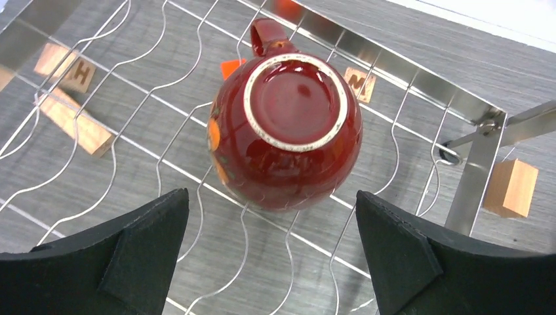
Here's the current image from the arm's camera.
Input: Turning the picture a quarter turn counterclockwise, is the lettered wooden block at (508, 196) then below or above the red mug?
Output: above
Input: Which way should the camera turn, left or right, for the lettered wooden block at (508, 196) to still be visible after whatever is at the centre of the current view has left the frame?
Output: right
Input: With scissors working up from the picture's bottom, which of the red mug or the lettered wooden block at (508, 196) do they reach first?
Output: the lettered wooden block
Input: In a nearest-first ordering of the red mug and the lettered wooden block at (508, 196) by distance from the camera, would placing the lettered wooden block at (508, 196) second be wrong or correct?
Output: correct
